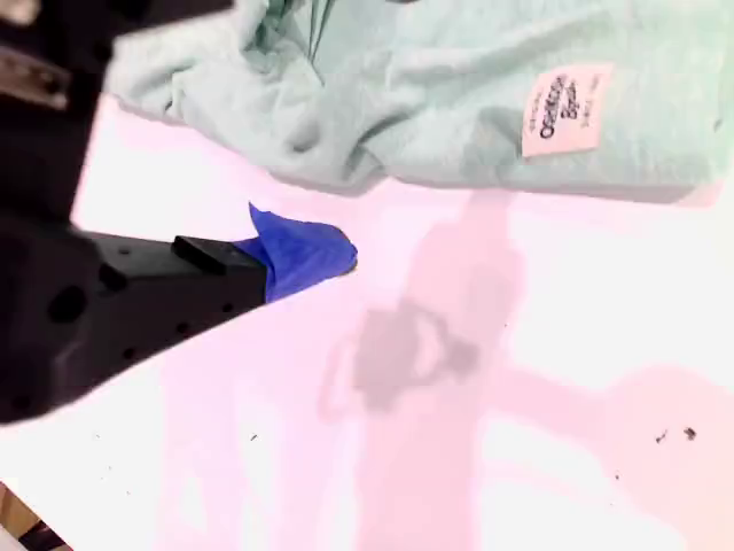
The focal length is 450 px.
| farther object (the surface at column 537, row 405 | the surface at column 382, row 273) | The surface at column 382, row 273 |
| dist the surface at column 382, row 273 to the surface at column 537, row 405 | 2.8 in |
| the surface at column 466, row 304 camera range | 6.2 in |
| the surface at column 485, row 389 depth estimate | 6.2 in |
| the surface at column 390, row 237 range from camera | 6.7 in |
| the surface at column 497, row 248 depth (from camera) | 5.9 in |
